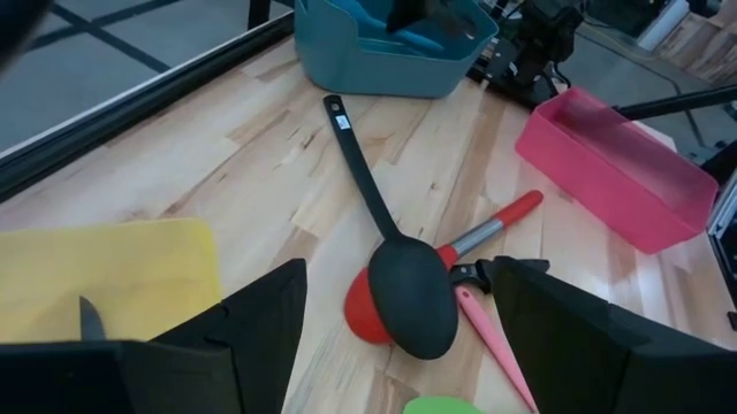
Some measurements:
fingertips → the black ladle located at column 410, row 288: 19 cm
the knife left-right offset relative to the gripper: 20 cm to the left
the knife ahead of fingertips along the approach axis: 11 cm
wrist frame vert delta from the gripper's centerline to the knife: 10 cm down
